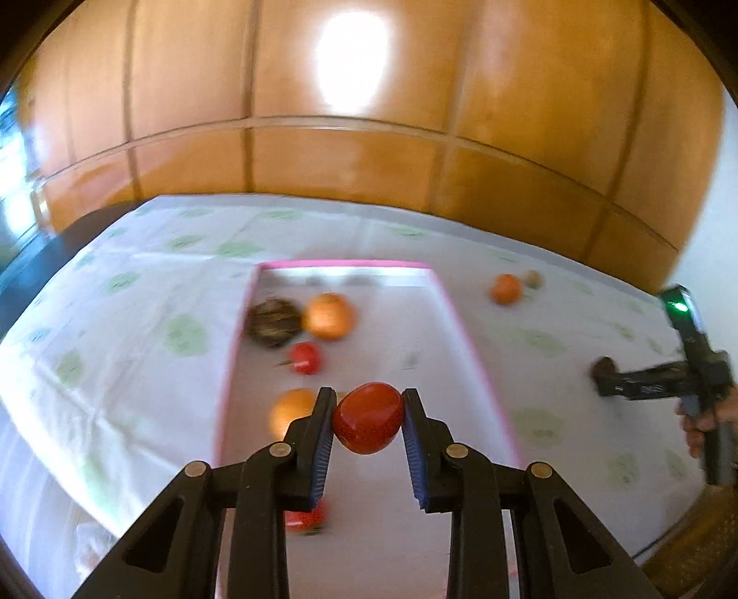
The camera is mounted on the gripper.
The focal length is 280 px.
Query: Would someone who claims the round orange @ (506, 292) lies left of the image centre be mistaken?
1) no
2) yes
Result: 2
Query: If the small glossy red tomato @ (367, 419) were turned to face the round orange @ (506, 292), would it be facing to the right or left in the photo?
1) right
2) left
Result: 1
